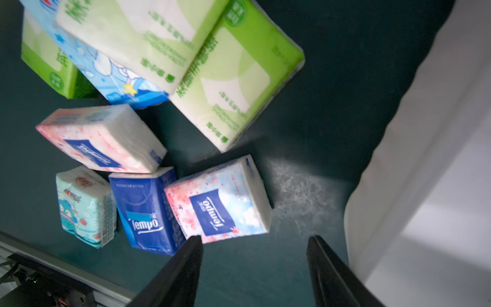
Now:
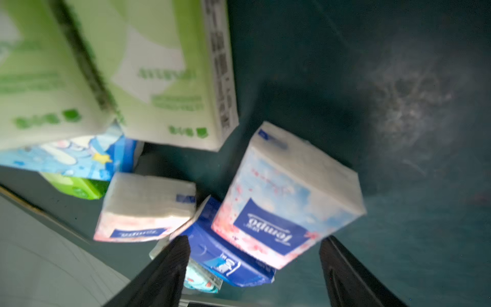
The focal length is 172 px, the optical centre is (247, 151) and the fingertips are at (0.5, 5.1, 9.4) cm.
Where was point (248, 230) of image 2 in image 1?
[197, 206]
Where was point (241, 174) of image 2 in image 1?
[222, 172]
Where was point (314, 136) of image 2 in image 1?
[265, 180]
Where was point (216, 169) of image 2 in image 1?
[194, 154]
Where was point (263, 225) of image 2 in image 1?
[210, 209]
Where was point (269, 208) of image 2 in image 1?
[224, 201]
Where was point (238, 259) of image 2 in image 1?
[163, 224]
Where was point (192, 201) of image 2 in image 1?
[158, 161]
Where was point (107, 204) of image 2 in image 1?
[108, 122]
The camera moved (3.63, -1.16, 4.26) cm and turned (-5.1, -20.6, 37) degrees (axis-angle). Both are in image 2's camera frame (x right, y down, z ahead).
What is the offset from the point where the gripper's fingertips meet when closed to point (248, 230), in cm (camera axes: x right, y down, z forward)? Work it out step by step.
Same point in image 1: (197, 206)
Lens distortion: small
With the camera's turn undone = (197, 206) rotated by (5.1, 20.6, -37) degrees = (293, 189)
Shift in x = 293 - 248 = 45 px
Pixels from centre = 293 - 247 = 46 px
Depth = (focal length * move right - pixels from centre * move ahead) / shift = (172 * 3.63 - 46 * 4.26) / 45 = (624.36 - 195.96) / 45 = 428.4 / 45 = 9.5 cm
Right of the camera: about 0.1 cm
Down from the camera: about 4.1 cm
From the fingertips = (right, down, depth) - fingertips = (0.1, 4.1, 9.5) - (0.5, 5.1, 9.4) = (-0.4, -1.0, 0.1) cm
Would the fingertips close on that exact spot? maybe
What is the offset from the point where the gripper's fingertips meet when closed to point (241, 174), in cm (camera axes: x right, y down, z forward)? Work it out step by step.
Same point in image 1: (222, 172)
Lens distortion: small
With the camera's turn undone = (222, 172) rotated by (5.1, 20.6, -37) degrees = (294, 149)
Shift in x = 294 - 241 = 53 px
Pixels from centre = 294 - 247 = 47 px
Depth = (focal length * move right - pixels from centre * move ahead) / shift = (172 * 3.63 - 47 * 4.26) / 53 = (624.36 - 200.22) / 53 = 424.14 / 53 = 8.0 cm
Right of the camera = (x - centre x) * depth / focal length = (241 - 247) * 8.0 / 172 = -0.3 cm
Down from the camera = (y - centre y) * depth / focal length = (174 - 151) * 8.0 / 172 = 1.1 cm
From the fingertips = (right, down, depth) - fingertips = (-0.3, 1.1, 8.0) - (0.5, 5.1, 9.4) = (-0.8, -4.0, -1.4) cm
Would the fingertips close on that exact spot? no
